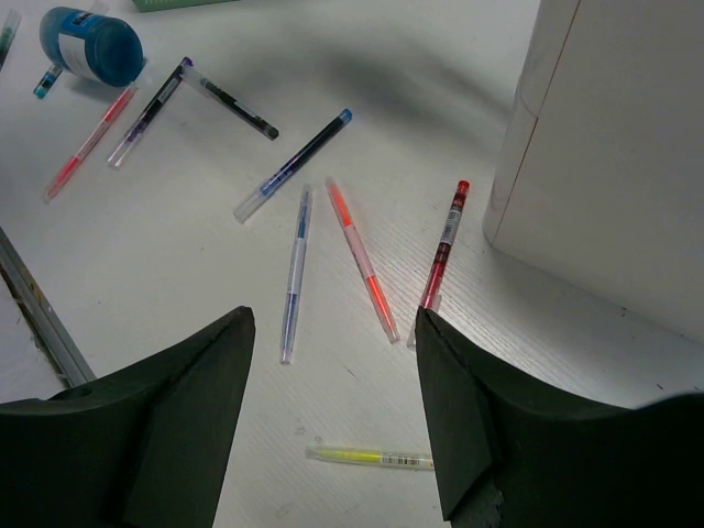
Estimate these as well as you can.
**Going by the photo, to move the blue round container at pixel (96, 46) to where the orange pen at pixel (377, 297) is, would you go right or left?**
Right

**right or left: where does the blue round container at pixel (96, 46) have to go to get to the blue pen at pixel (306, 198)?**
Right

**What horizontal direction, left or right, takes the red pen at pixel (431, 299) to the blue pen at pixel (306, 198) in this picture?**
Left

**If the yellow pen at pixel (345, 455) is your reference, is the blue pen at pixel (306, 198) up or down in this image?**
Up

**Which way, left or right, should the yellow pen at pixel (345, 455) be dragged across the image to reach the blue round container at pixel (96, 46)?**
Left

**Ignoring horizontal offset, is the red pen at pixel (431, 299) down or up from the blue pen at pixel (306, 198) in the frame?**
Down

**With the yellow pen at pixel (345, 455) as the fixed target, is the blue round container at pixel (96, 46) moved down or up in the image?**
Down

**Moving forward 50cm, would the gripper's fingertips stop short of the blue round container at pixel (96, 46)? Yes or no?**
No

